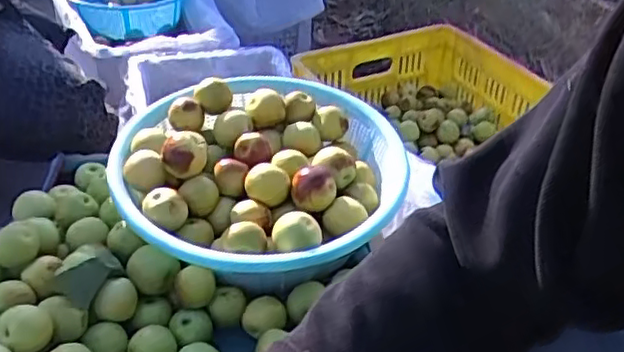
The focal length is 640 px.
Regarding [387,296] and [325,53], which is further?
[325,53]

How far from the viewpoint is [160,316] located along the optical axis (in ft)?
1.70

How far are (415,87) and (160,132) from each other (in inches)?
31.30

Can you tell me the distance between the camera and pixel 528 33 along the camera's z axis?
1863mm

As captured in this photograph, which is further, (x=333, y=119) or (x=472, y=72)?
(x=472, y=72)

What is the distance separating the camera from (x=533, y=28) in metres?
1.89

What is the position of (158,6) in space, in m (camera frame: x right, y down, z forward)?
(-0.348, -0.384, 1.448)

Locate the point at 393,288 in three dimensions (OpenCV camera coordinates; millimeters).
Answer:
(49, 67, 381)

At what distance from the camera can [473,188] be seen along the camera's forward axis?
365 mm

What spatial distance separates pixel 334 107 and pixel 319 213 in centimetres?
14.2

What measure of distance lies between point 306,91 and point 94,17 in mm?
838

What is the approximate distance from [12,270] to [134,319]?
103mm

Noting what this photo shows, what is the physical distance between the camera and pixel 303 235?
0.51 meters

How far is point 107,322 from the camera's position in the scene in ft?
1.64

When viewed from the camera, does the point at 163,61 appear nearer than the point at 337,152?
No

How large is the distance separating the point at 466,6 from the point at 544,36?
0.24 meters

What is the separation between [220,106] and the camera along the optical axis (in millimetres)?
677

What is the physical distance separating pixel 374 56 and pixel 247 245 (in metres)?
0.81

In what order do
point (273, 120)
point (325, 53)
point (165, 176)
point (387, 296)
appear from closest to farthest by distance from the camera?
1. point (387, 296)
2. point (165, 176)
3. point (273, 120)
4. point (325, 53)

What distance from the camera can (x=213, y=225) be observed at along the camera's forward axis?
56.9cm

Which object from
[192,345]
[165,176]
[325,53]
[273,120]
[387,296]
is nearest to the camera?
[387,296]

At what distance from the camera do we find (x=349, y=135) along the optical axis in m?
0.66

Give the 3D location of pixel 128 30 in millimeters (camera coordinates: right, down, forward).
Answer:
(-401, -318, 1397)
